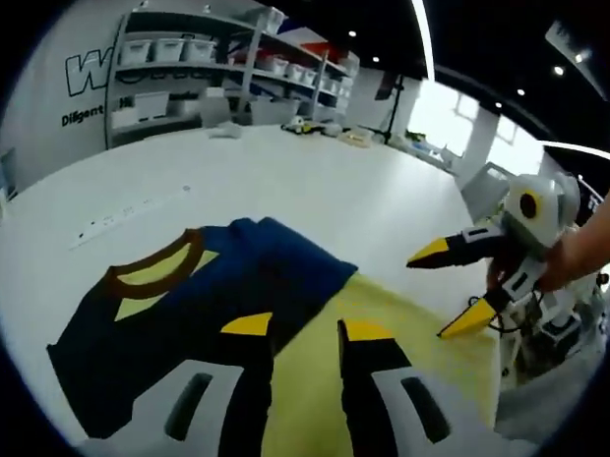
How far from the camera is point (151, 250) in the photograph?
0.21 metres

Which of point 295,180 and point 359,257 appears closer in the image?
point 359,257

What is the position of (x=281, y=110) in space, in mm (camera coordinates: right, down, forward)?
(-171, -852, 1334)

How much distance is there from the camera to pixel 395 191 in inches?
22.42

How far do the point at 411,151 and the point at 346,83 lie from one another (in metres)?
2.74

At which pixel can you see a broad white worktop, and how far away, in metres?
(315, 202), 0.394 metres

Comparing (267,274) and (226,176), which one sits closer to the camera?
(267,274)

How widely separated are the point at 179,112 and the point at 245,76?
2.665 ft

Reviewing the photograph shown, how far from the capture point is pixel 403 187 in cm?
62.7

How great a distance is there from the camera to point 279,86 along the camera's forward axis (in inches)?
118.09

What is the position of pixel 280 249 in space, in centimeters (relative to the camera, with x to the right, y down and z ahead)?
(-2.9, 2.5, 25.2)

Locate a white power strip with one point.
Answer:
[128, 212]

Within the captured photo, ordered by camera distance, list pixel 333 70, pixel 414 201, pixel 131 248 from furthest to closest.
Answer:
pixel 333 70 > pixel 414 201 > pixel 131 248

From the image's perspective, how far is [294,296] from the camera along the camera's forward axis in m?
0.20

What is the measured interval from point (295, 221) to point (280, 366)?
0.22 metres

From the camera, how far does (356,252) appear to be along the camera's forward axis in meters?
0.29

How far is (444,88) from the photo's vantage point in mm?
3596

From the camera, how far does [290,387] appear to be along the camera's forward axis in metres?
0.13

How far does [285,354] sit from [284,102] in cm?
347.6
